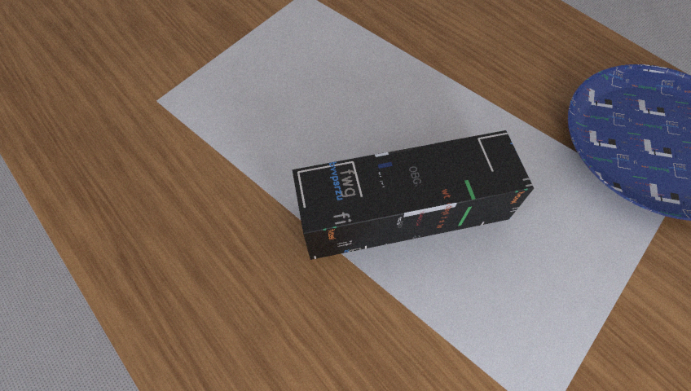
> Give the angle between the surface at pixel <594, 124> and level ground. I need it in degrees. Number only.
0
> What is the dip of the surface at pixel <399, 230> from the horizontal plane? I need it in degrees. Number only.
90
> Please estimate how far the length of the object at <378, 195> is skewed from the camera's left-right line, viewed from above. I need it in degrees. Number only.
12
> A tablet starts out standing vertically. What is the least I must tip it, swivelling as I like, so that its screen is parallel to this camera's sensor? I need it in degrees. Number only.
62
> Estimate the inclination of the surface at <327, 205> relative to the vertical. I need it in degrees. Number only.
90
